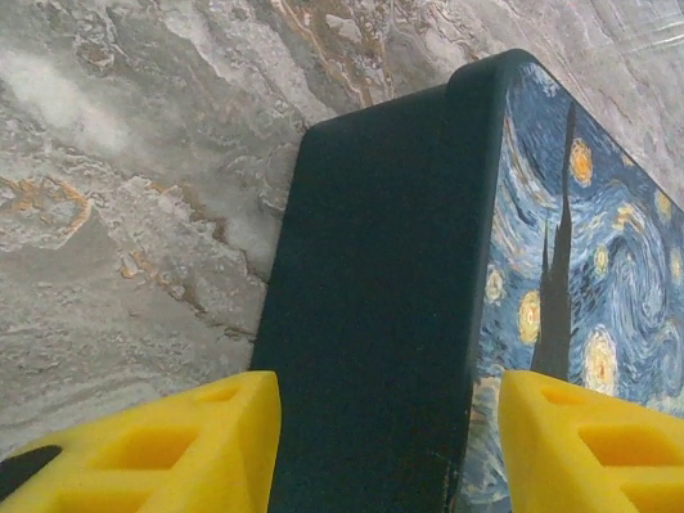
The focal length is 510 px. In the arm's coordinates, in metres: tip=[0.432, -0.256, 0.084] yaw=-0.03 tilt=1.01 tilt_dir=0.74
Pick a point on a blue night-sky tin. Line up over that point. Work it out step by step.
Blue night-sky tin: pixel (376, 286)
Going straight down, the gripper lands at: (205, 364)
Offset right in the picture: about 0.011 m
Offset up in the picture: about 0.020 m
Picture right, in the arm's axes = (cos(yaw), sin(yaw)) = (cos(-0.03), sin(-0.03)) = (1.000, -0.030)
Picture up, in the arm's axes = (-sin(yaw), cos(yaw)) = (0.030, 1.000)
Move = offset right * picture right + offset up * picture up = 0.011 * (1.000, -0.030) + 0.020 * (0.030, 1.000) = (0.012, 0.020) m
New position = tip + move = (0.432, -0.256) + (0.012, 0.020) = (0.444, -0.236) m
Distance to move = sqrt(0.012^2 + 0.020^2) = 0.023 m
Lined up to begin with (within 0.02 m)? 0.023 >= 0.02, so no
